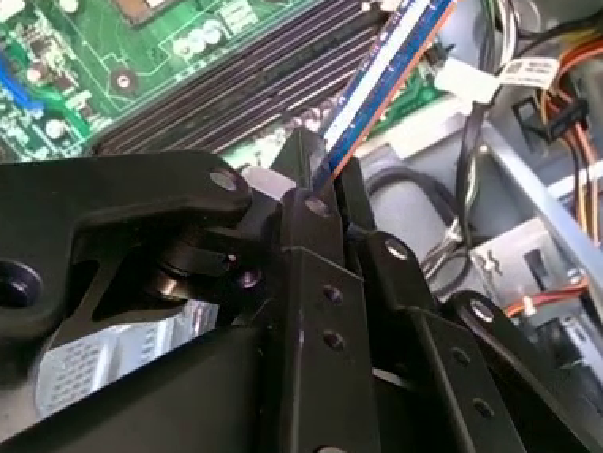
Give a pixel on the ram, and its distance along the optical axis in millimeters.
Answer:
(407, 34), 138 millimeters

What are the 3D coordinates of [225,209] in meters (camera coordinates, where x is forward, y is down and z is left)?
(0.108, -0.003, 0.013)

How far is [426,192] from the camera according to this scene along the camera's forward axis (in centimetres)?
31.6

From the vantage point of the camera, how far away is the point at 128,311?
10.2 cm

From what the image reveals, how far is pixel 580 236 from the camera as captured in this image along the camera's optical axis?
0.197 metres

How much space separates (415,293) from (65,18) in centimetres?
20.1

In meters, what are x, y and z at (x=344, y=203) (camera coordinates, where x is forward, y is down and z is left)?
(0.139, -0.005, -0.009)

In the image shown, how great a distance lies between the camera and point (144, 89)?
0.265 meters

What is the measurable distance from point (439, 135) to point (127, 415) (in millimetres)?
251

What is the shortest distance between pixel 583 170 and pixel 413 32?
0.194 meters

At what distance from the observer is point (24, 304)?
0.070 m

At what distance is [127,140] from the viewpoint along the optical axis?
0.271m

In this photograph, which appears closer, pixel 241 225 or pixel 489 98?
pixel 241 225

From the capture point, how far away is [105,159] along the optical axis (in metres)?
0.097

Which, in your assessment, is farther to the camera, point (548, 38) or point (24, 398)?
point (548, 38)

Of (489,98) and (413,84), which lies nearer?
(489,98)

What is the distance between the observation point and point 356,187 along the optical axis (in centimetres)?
14.5

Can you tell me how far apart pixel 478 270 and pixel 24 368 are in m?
0.234
